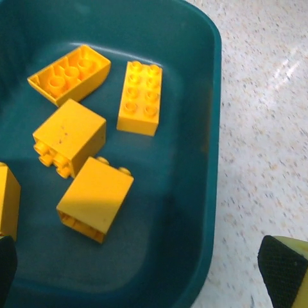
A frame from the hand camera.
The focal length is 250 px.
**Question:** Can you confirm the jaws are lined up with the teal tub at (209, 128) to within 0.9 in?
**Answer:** no

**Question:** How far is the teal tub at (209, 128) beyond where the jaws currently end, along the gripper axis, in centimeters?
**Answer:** 7.0

